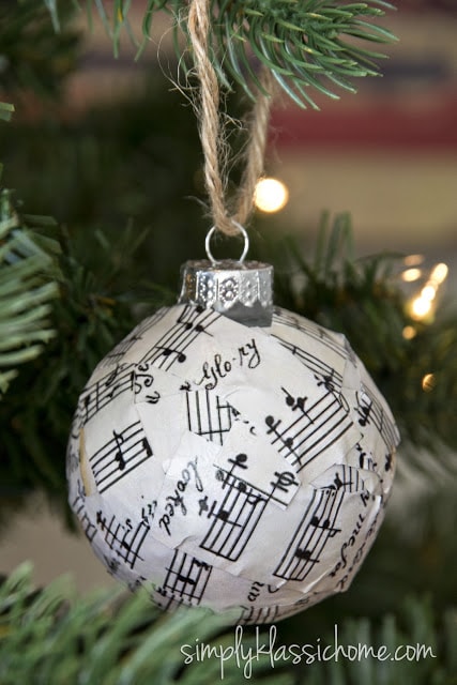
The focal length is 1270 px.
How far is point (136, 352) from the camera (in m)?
0.255
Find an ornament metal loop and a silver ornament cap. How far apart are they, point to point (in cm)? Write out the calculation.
Ornament metal loop: at (244, 248), depth ≈ 27.5 cm
Silver ornament cap: at (230, 287), depth ≈ 26.0 cm
Difference across the image ≈ 0.9 cm
Depth difference = 27.5 - 26.0 = 1.5 cm
Distance = sqrt(difference across the image^2 + depth difference^2) = sqrt(0.9^2 + 1.5^2) = 1.7 cm
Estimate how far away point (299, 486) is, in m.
0.242
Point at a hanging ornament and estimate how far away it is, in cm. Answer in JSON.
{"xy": [231, 452], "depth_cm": 24.0}
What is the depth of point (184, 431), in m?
0.242
